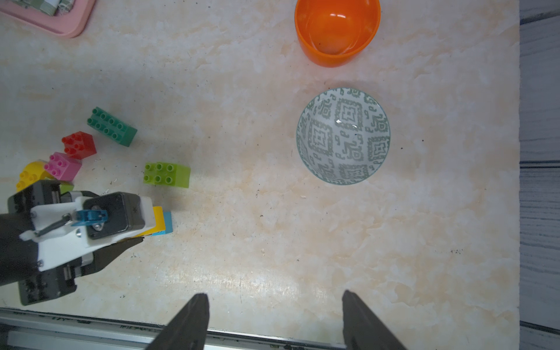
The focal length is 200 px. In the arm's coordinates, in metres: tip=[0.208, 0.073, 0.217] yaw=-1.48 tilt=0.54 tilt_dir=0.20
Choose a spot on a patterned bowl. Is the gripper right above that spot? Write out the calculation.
Patterned bowl: at (342, 136)
Going straight down, the gripper lands at: (286, 232)
Offset right in the picture: about 0.080 m
Offset up in the picture: about 0.130 m
Picture right, in the arm's axes = (cos(yaw), sin(yaw)) = (cos(-1.48), sin(-1.48)) = (0.091, -0.996)
Picture up, in the arm's axes = (-sin(yaw), cos(yaw)) = (0.996, 0.091)
Move = offset right * picture right + offset up * picture up = 0.080 * (0.091, -0.996) + 0.130 * (0.996, 0.091) = (0.137, -0.068) m
New position = tip + move = (0.208, 0.073) + (0.137, -0.068) = (0.345, 0.005) m
Distance to move = sqrt(0.137^2 + (-0.068)^2) = 0.153 m
Lined up (within 0.02 m)? 0.153 >= 0.02, so no
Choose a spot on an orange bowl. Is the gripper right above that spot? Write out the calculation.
Orange bowl: at (336, 27)
Going straight down, the gripper lands at: (286, 232)
Offset right in the picture: about 0.072 m
Offset up in the picture: about 0.279 m
Picture right, in the arm's axes = (cos(yaw), sin(yaw)) = (cos(-1.48), sin(-1.48)) = (0.091, -0.996)
Picture up, in the arm's axes = (-sin(yaw), cos(yaw)) = (0.996, 0.091)
Move = offset right * picture right + offset up * picture up = 0.072 * (0.091, -0.996) + 0.279 * (0.996, 0.091) = (0.284, -0.046) m
New position = tip + move = (0.208, 0.073) + (0.284, -0.046) = (0.492, 0.027) m
Distance to move = sqrt(0.284^2 + (-0.046)^2) = 0.288 m
Lined up (within 0.02 m)? 0.288 >= 0.02, so no
